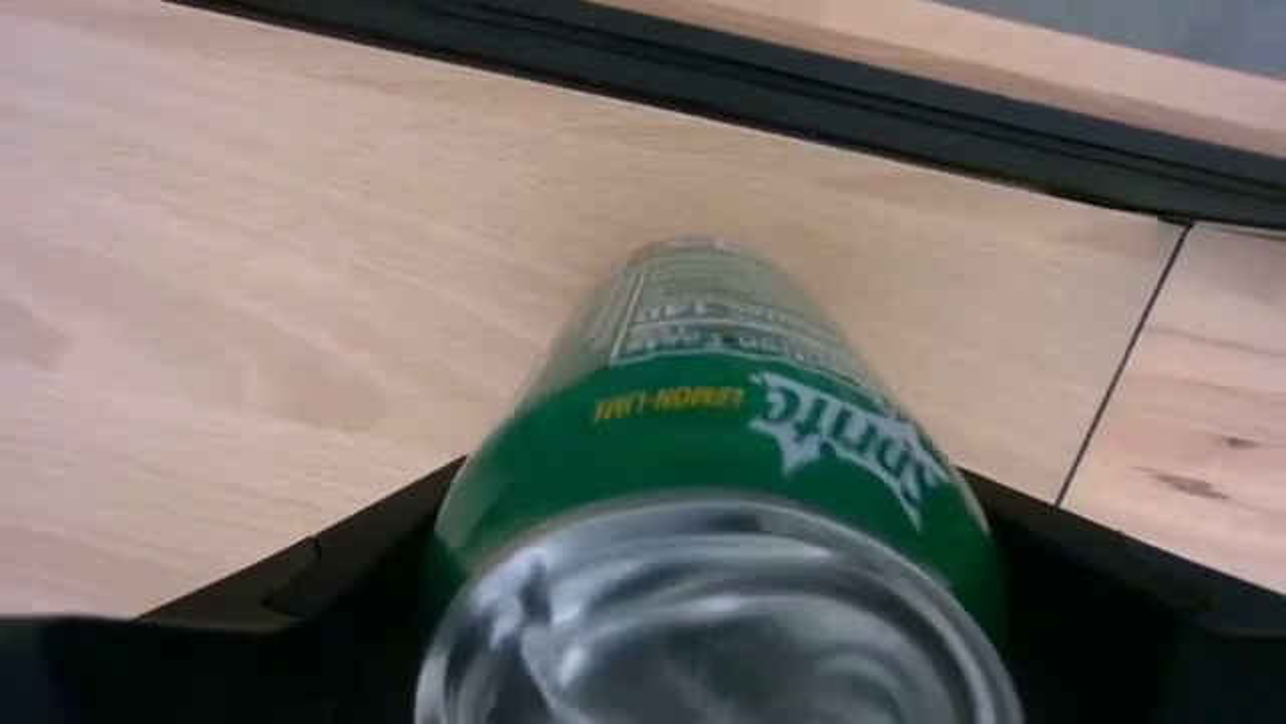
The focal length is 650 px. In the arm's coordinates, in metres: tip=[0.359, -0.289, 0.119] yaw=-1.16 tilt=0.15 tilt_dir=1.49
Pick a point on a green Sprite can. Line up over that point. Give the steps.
Green Sprite can: at (712, 562)
Going straight down, the gripper lands at: (701, 478)
Offset right in the picture: about 0.002 m
Offset up in the picture: about 0.014 m (as if seen from straight overhead; perspective puts the point's pixel below the landing spot)
Picture right, in the arm's axes = (cos(yaw), sin(yaw)) = (cos(-1.16), sin(-1.16)) = (0.399, -0.917)
Picture up, in the arm's axes = (-sin(yaw), cos(yaw)) = (0.917, 0.399)
Move = offset right * picture right + offset up * picture up = 0.002 * (0.399, -0.917) + 0.014 * (0.917, 0.399) = (0.014, 0.004) m
Target = tip + move = (0.359, -0.289) + (0.014, 0.004) = (0.373, -0.285) m
Length of the move = sqrt(0.014^2 + 0.004^2) = 0.015 m
Lined up to begin with (within 0.02 m)? 0.015 < 0.02, so yes
